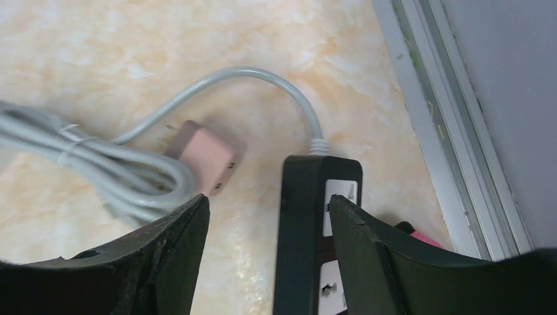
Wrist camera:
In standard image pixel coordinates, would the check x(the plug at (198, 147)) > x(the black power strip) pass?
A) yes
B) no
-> B
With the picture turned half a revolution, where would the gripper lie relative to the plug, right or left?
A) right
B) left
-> B
